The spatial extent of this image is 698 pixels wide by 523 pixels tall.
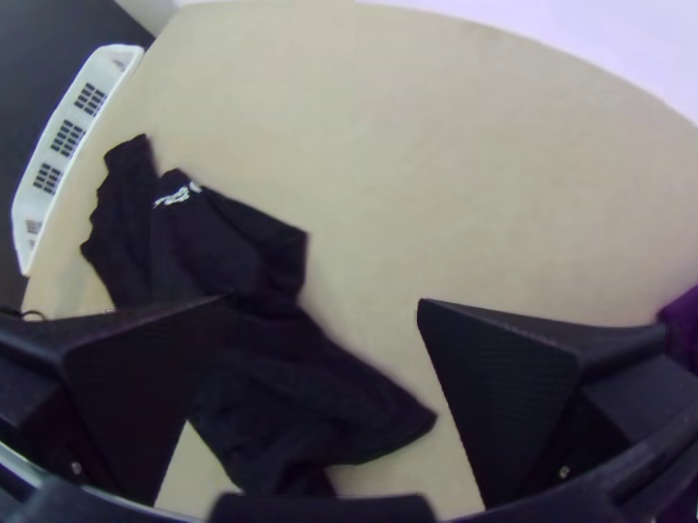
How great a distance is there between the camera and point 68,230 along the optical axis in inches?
16.62

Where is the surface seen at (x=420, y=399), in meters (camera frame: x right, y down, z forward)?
(0.053, 0.102, 0.226)

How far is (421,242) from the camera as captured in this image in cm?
24.8

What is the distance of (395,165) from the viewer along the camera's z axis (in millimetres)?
266

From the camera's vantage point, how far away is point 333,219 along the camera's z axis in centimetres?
27.3

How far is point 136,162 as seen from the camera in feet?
1.170

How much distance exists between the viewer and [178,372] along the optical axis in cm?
7.8

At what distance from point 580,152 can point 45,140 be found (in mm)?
1154

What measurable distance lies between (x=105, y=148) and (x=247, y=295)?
1.424 ft

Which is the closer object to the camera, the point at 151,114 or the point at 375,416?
the point at 375,416

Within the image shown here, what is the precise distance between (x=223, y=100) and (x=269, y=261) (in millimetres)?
227

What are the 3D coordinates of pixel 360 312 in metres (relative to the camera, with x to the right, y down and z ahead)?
(0.009, 0.039, 0.253)

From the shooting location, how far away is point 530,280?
0.217 meters

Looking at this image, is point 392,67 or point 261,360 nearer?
point 261,360

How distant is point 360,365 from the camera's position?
0.234 meters

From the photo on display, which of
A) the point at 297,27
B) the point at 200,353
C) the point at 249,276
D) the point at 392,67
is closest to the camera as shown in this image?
the point at 200,353

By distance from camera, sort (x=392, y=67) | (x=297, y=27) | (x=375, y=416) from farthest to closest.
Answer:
(x=297, y=27) > (x=392, y=67) > (x=375, y=416)

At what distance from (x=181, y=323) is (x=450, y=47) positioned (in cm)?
32.8

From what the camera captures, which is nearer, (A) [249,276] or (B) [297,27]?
(A) [249,276]

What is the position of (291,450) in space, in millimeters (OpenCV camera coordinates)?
(-37, 135, 205)

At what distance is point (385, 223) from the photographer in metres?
0.259

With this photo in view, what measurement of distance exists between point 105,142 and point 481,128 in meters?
0.571

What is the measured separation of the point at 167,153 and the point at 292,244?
0.770 feet
